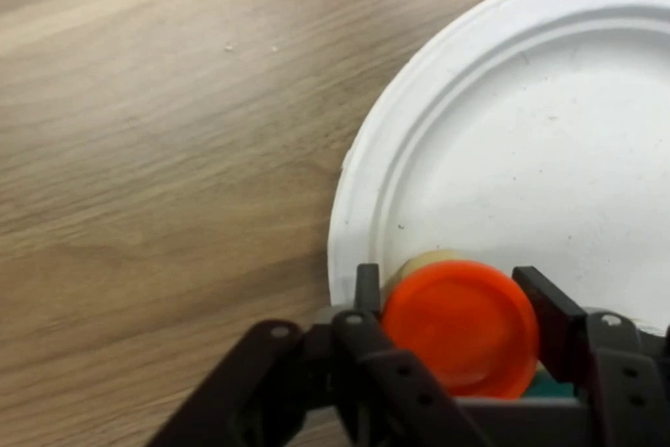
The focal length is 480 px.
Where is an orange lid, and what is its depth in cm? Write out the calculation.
Pixel: (459, 317)
Edges: (411, 273), (530, 380)
Apparent size = sqrt((530 - 411)^2 + (380 - 273)^2) = 160 px
True size: about 5.1 cm
Depth = focal length * true size / apparent size = 480 * 5.1 / 160 = 15.3 cm
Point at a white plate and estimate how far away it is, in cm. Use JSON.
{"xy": [563, 150], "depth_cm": 19.7}
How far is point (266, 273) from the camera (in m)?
0.20
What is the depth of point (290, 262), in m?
0.20
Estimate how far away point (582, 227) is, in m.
0.20
